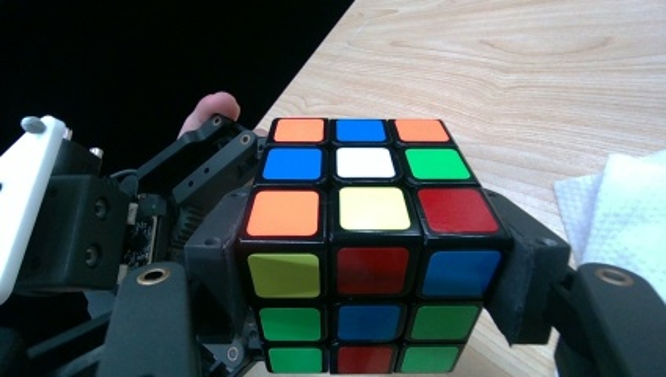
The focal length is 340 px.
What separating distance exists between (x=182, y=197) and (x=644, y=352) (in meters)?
0.156

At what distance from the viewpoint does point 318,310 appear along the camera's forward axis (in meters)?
0.084

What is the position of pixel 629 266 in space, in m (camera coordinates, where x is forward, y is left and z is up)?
(0.158, -0.139, -0.036)

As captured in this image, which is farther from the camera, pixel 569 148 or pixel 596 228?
pixel 569 148

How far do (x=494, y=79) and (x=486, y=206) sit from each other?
0.742ft

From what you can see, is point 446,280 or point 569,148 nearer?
point 446,280

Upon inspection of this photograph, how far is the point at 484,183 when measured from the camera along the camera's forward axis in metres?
0.228

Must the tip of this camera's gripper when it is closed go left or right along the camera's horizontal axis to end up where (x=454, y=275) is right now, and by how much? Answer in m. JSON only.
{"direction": "right", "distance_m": 0.020}

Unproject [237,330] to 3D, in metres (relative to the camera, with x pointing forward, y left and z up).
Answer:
(0.075, 0.021, -0.032)

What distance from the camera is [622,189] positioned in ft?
0.576

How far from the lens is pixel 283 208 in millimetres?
79

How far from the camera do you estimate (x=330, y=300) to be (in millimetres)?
82

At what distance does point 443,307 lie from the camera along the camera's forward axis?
0.280 feet

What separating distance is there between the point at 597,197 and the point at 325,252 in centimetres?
17.9

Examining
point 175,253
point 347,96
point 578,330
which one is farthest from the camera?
point 347,96

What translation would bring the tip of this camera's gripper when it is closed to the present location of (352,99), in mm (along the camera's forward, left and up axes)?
(272, -14, 106)

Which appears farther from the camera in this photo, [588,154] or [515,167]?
[515,167]

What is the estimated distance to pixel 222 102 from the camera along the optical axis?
18.3cm

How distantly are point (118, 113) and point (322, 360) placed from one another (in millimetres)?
828

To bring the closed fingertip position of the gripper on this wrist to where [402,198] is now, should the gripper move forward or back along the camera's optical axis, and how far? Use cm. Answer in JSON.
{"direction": "back", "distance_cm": 2.9}

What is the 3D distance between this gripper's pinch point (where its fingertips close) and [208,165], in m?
0.081

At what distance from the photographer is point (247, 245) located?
71mm

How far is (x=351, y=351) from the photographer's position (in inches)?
3.71

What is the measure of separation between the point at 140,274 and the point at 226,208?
0.99 inches

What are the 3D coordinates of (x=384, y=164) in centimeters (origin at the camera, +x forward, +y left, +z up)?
(9.4, -1.4, 0.7)

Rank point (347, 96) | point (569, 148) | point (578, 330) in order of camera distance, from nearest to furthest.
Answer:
1. point (578, 330)
2. point (569, 148)
3. point (347, 96)
